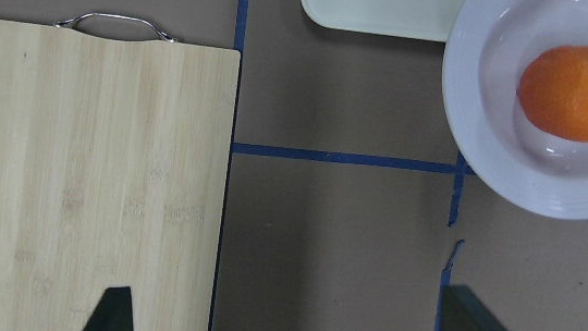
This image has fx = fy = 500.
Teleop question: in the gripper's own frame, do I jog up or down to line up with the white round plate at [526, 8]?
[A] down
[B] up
B
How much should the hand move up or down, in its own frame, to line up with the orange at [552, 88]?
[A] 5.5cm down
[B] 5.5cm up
B
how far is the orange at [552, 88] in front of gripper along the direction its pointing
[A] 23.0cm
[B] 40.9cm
A
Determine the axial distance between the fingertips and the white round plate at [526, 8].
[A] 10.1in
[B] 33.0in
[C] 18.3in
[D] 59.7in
A
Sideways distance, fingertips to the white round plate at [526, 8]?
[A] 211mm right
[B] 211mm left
A
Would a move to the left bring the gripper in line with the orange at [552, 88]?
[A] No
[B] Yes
A
